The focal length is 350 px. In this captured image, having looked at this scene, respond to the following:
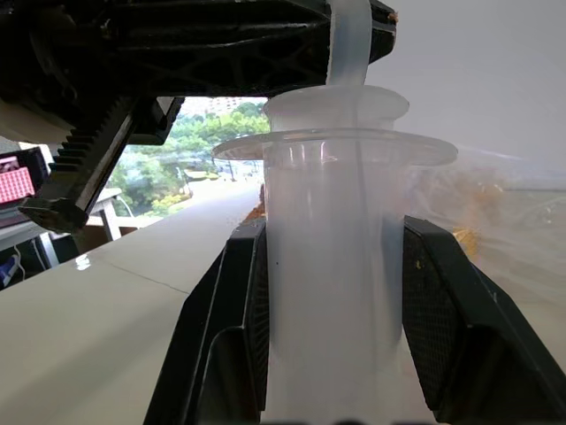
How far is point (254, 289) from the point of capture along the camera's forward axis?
72 millimetres

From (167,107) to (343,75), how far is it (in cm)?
6.9

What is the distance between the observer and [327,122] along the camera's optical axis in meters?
0.080

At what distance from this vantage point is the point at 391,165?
0.261 feet

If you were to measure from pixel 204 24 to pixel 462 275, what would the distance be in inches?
3.09

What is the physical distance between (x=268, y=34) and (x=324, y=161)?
3.2 centimetres

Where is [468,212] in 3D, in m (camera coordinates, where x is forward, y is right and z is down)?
(0.368, 0.201, 0.000)

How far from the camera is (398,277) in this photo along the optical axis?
82 mm

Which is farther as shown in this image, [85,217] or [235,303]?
[85,217]

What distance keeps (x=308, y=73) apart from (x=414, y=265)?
0.172 feet

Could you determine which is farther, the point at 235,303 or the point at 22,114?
the point at 22,114

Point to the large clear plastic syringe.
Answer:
(328, 266)

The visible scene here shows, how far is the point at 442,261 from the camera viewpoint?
2.71 inches

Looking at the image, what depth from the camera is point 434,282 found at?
0.068 meters

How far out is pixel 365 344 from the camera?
8.1 cm

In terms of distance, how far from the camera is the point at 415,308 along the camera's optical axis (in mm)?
76

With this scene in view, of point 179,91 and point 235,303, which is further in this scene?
point 179,91

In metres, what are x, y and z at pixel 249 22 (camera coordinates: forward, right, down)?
(0.080, -0.006, -0.043)
